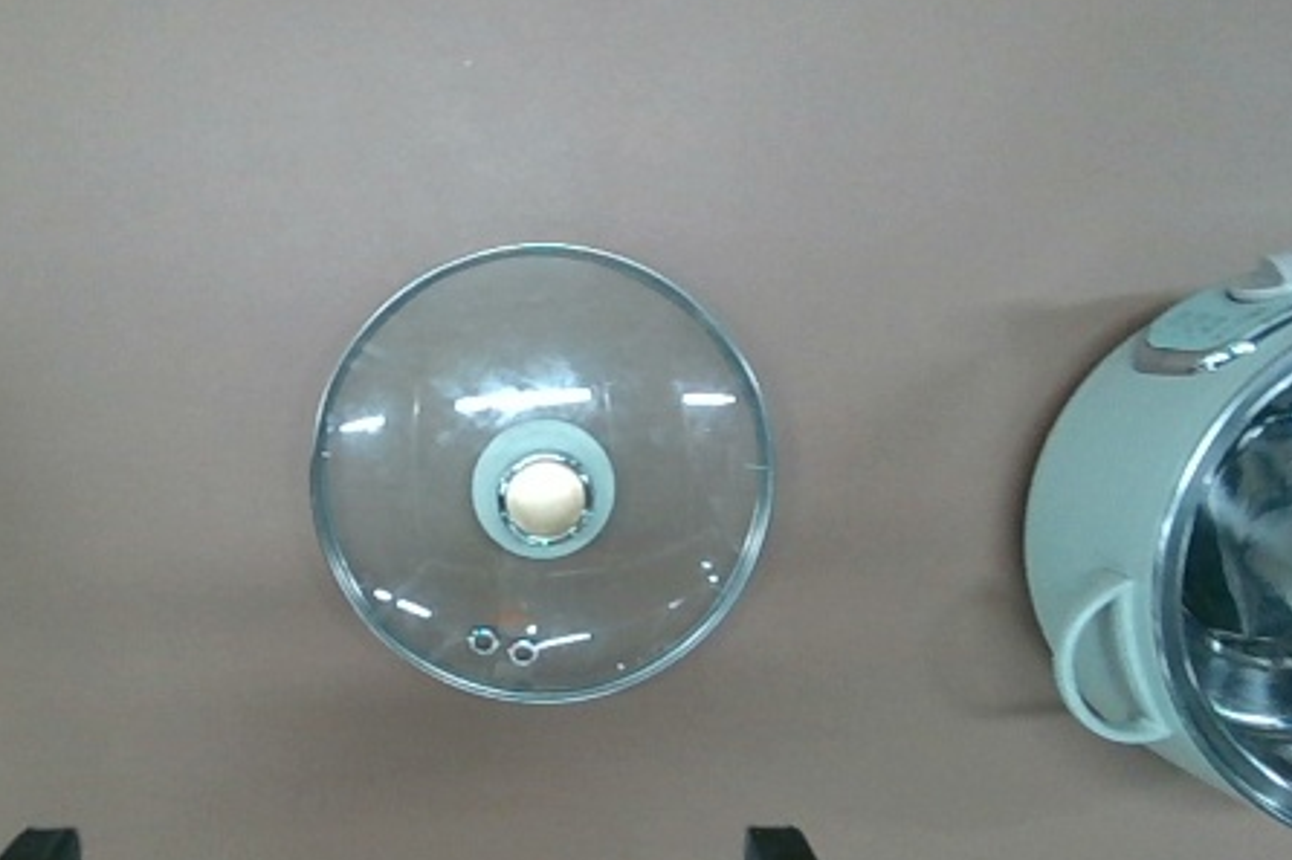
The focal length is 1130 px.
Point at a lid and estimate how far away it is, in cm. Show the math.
Location: (424, 450)
Endpoints: (311, 473), (774, 473)
Size in pixels = 774 - 311 = 463 px
Real size: about 24.1 cm
Distance from the camera = focal length * real size / size in pixels = 1130 * 24.1 / 463 = 58.8 cm
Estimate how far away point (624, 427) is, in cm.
58.4
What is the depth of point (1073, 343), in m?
0.577
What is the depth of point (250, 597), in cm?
59.4
